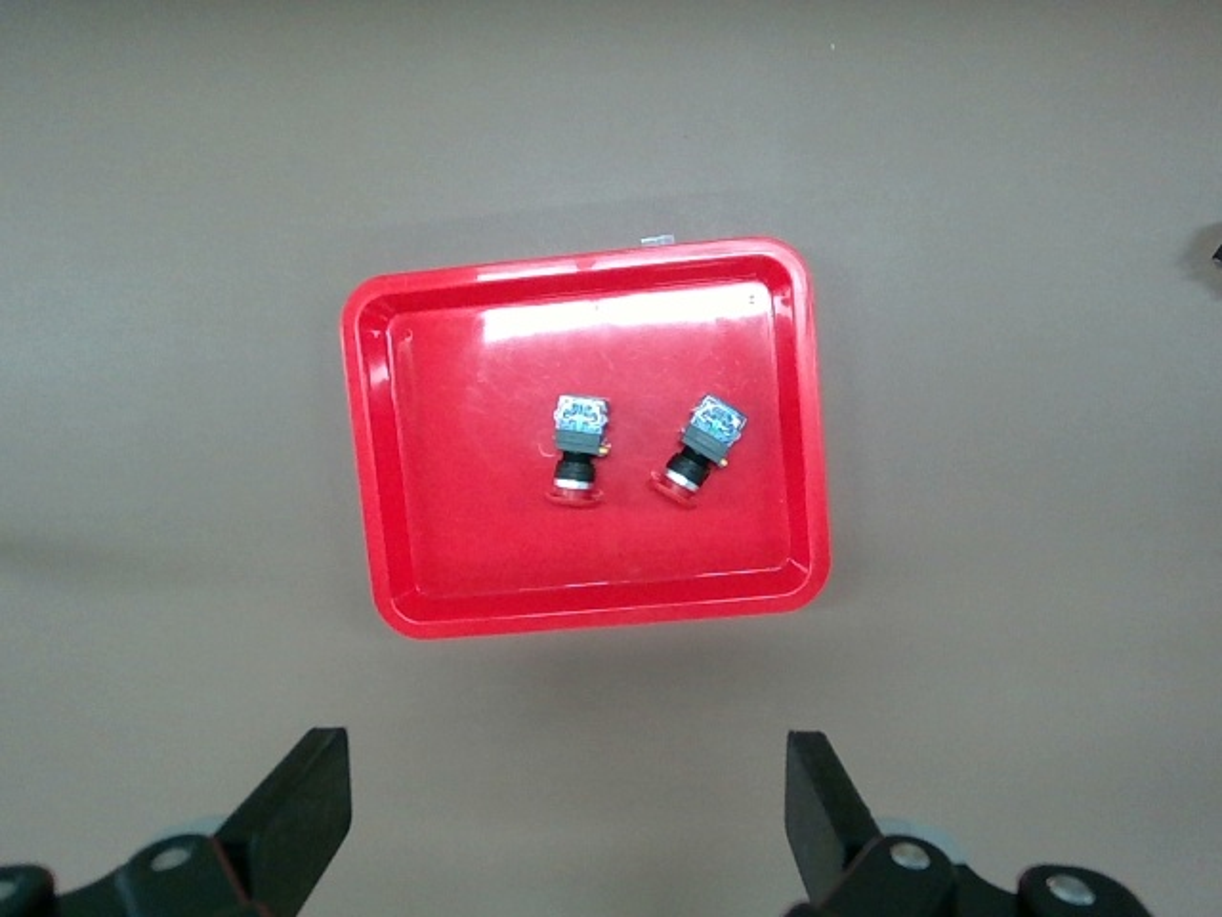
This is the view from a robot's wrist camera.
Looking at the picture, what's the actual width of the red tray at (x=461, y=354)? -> Roughly 33.3 centimetres
